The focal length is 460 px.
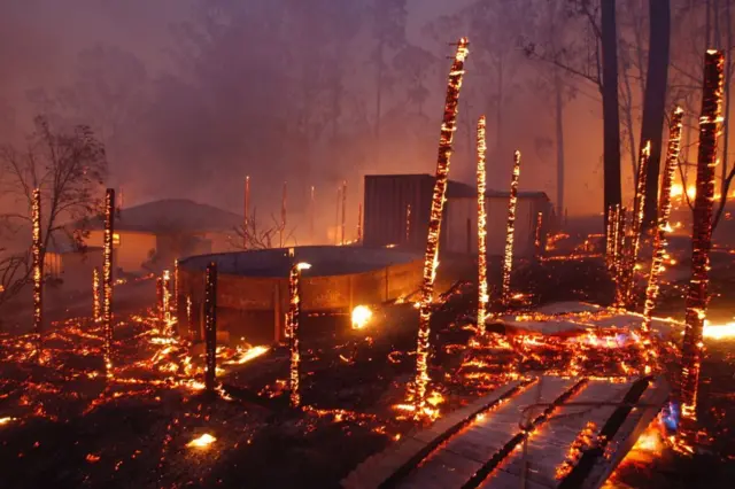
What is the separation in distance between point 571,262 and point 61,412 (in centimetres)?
1421

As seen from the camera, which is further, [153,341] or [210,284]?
[153,341]

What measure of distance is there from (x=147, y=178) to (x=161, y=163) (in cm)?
278

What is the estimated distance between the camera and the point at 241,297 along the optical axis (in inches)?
446

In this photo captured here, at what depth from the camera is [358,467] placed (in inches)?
153

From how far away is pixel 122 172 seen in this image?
211ft

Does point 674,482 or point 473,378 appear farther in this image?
point 473,378

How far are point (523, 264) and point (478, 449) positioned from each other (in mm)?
11805

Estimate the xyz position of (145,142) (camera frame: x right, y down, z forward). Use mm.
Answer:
(-31567, -14438, 65188)

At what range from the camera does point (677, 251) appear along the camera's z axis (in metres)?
16.0

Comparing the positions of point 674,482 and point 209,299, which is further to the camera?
point 209,299

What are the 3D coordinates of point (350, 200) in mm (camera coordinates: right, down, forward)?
(-2003, -5317, 55188)

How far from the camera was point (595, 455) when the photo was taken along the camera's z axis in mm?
3723

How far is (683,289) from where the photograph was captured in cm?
1121

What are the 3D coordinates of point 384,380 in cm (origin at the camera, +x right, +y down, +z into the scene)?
(26, 208, 703)

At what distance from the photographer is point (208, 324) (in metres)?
6.89

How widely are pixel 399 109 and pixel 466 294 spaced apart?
168ft

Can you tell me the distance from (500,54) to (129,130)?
52500mm

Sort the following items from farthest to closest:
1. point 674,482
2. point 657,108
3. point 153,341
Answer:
point 657,108 → point 153,341 → point 674,482

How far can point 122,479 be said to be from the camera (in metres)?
4.86

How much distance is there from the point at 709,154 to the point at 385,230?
1706cm

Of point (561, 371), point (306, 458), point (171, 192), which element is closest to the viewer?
point (306, 458)

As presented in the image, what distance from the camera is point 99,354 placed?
10.4 m
